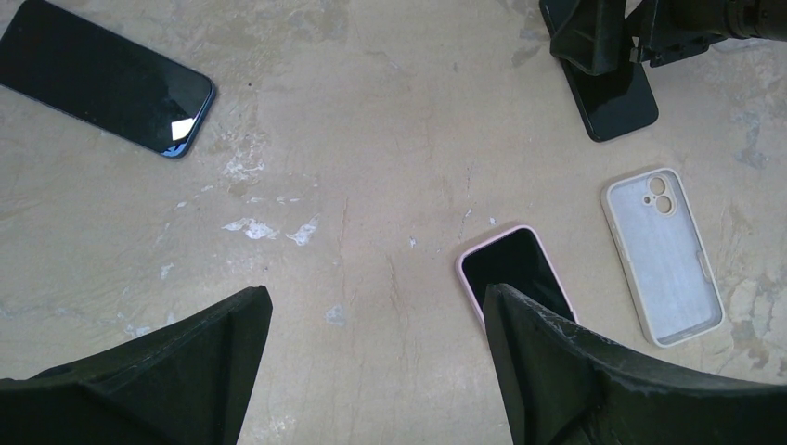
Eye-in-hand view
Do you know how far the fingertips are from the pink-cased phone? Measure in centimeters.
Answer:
20.2 cm
